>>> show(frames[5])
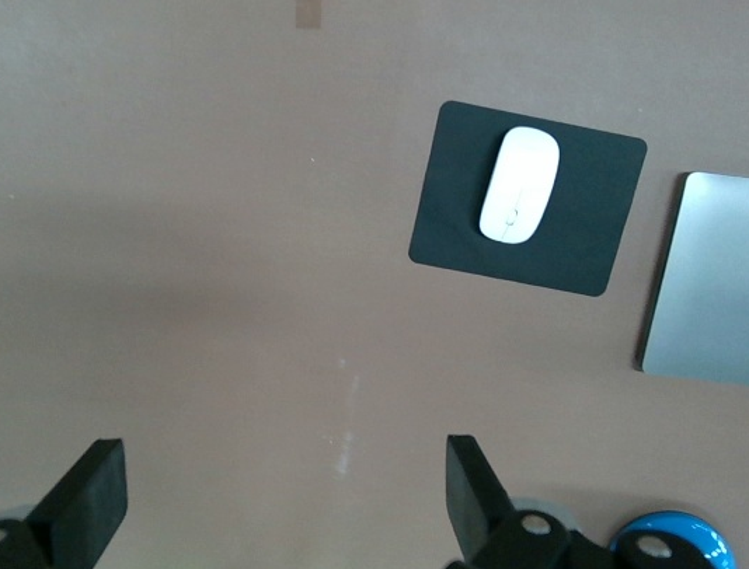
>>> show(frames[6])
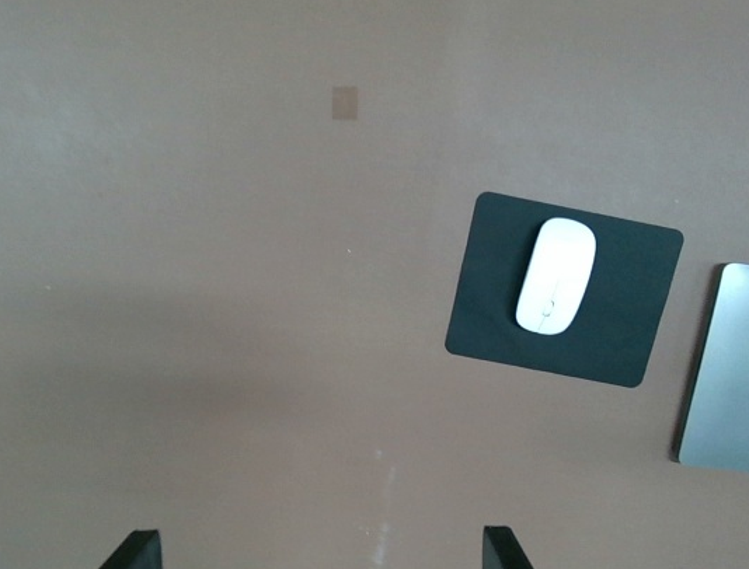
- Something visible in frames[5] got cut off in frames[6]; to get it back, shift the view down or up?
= down
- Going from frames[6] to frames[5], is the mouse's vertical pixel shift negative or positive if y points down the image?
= negative
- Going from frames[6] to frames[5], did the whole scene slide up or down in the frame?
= up
